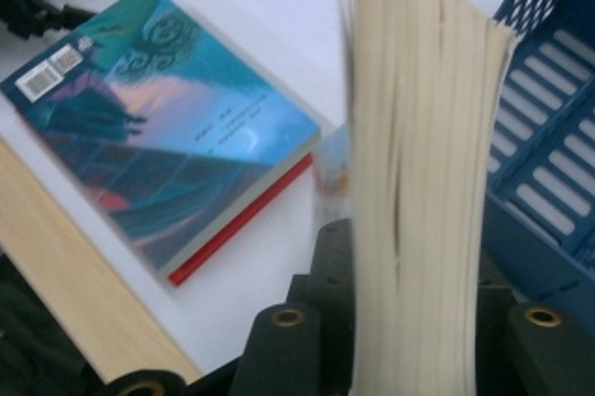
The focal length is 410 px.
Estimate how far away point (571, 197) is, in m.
0.354
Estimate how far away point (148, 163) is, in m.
0.325
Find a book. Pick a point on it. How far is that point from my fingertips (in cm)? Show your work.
Where the fingertips would meet: pixel (385, 248), depth: about 11.2 cm
Book: pixel (180, 141), depth: about 32.9 cm
Ahead = object depth - fingertip depth = 32.9 - 11.2 = 21.7 cm
Right of the fingertips: about -14.9 cm
Down from the fingertips: about -7.4 cm
Distance = sqrt(ahead^2 + right^2 + down^2) = sqrt(21.7^2 + (-14.9)^2 + (-7.4)^2) = 27.3 cm
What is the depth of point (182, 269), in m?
0.331
